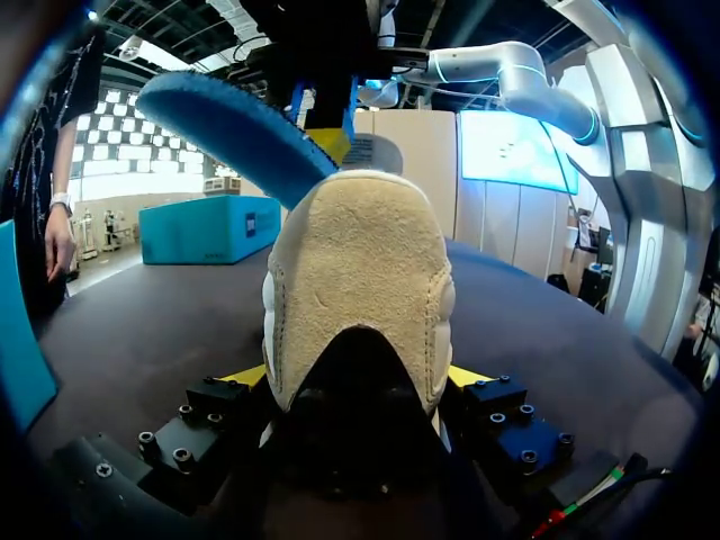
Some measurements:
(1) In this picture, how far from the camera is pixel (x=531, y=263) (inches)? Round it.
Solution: 88
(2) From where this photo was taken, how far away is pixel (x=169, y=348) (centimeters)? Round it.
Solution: 16
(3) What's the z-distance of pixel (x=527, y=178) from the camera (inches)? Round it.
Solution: 56
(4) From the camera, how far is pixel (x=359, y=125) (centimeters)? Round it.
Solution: 203
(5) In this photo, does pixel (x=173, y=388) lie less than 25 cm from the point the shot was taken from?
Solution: Yes.
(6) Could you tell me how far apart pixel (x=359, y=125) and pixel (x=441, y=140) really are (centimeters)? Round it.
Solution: 82
